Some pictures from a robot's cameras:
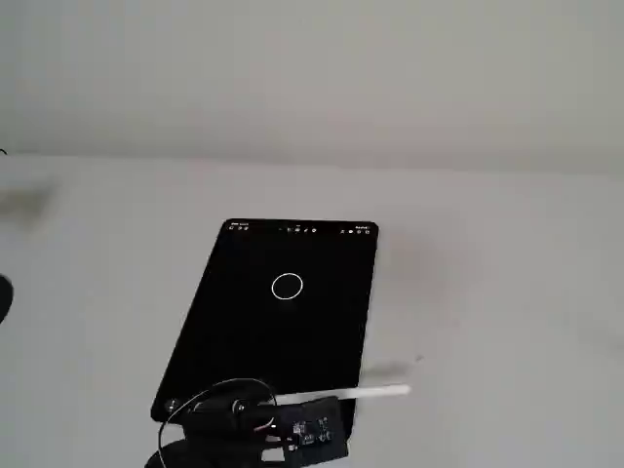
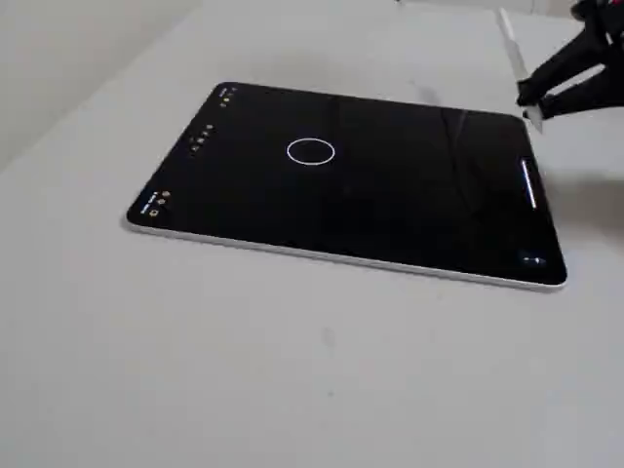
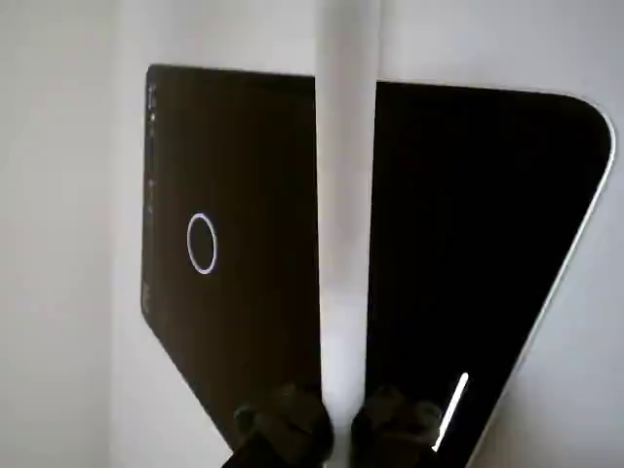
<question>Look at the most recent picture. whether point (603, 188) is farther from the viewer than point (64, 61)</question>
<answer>no</answer>
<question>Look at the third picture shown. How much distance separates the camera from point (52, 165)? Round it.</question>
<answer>Seen from the camera, point (52, 165) lies at a depth of 13 in.</answer>
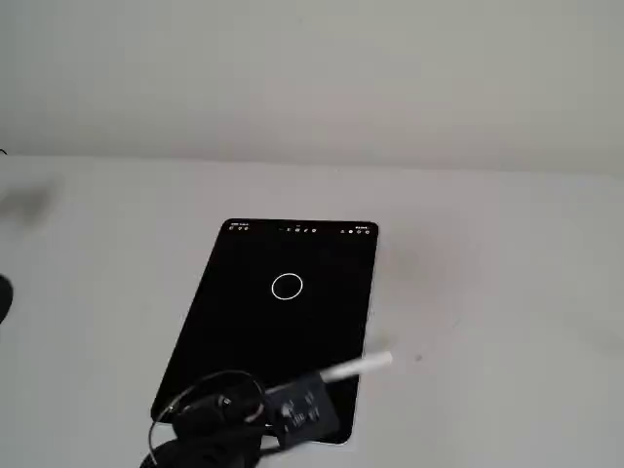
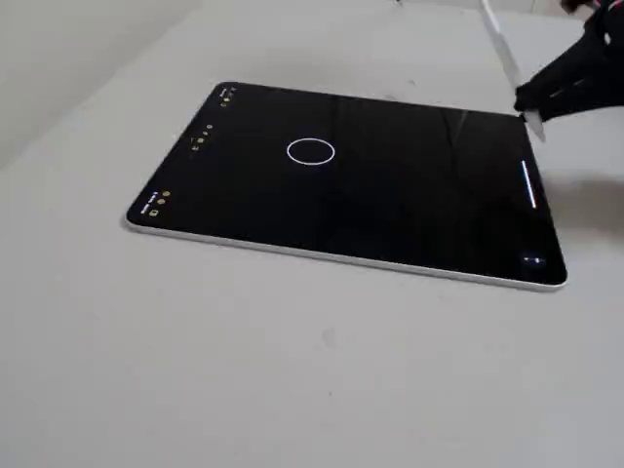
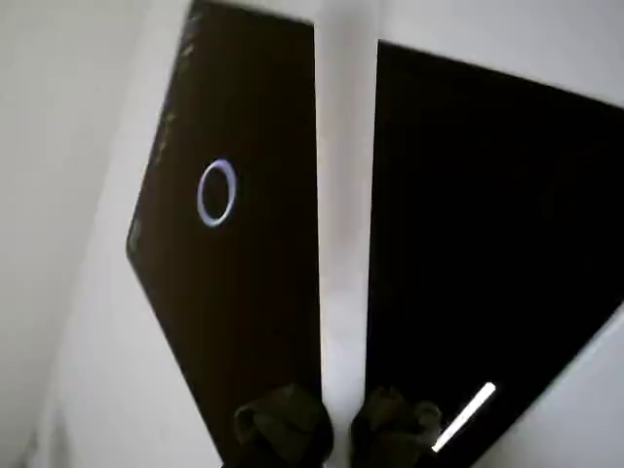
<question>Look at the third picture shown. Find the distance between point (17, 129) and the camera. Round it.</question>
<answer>Point (17, 129) sits 12 in from the camera.</answer>
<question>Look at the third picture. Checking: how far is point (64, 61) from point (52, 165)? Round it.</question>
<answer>The estimated distance from point (52, 165) to point (64, 61) is 4 in.</answer>
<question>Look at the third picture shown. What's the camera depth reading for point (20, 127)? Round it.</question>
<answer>From the lens, point (20, 127) is about 12 in away.</answer>
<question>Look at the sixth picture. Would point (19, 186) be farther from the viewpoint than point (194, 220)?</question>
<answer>yes</answer>
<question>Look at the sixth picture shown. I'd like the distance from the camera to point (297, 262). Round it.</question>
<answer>Along the camera's viewing axis, point (297, 262) is 6 in out.</answer>
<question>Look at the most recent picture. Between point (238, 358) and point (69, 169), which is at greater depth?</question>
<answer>Comparing point (238, 358) with point (69, 169), the object at greater depth is point (69, 169).</answer>
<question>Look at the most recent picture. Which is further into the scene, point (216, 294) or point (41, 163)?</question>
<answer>From the camera's viewpoint, the farther of point (216, 294) and point (41, 163) is point (41, 163).</answer>
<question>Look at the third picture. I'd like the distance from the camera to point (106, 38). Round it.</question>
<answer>From the lens, point (106, 38) is about 13 in away.</answer>
